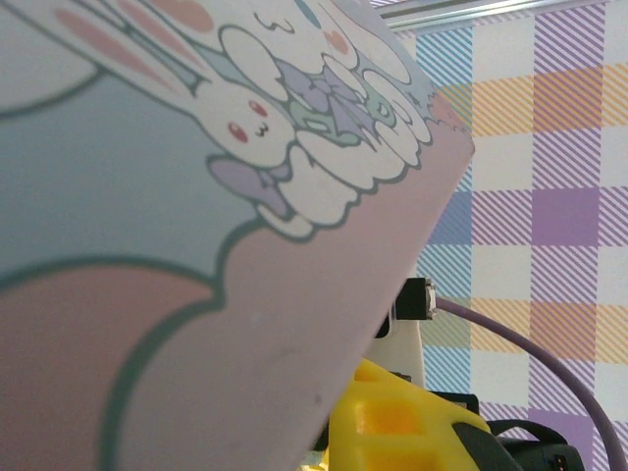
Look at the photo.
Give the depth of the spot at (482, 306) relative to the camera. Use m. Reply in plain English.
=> Depth: 0.636 metres.
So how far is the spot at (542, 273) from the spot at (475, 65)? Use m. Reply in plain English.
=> It's about 0.351 metres.
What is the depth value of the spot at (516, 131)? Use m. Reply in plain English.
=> Roughly 0.605 metres from the viewpoint.
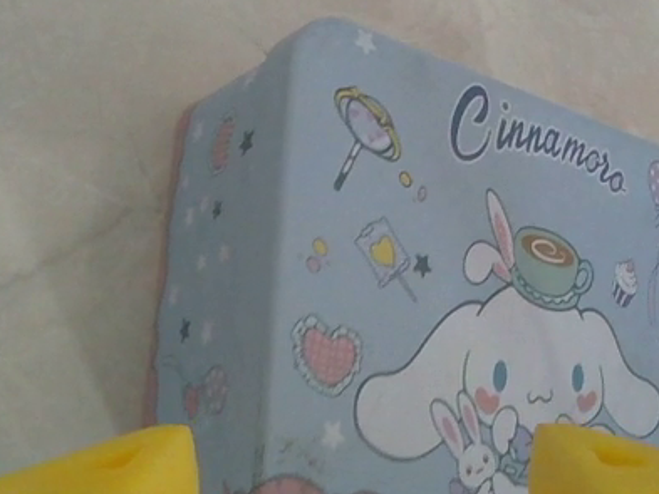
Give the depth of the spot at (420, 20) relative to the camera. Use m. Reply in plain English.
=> Depth: 0.273 metres.
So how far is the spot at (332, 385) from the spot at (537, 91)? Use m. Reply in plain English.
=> It's about 0.224 metres.
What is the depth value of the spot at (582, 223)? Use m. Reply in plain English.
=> Roughly 0.202 metres from the viewpoint.
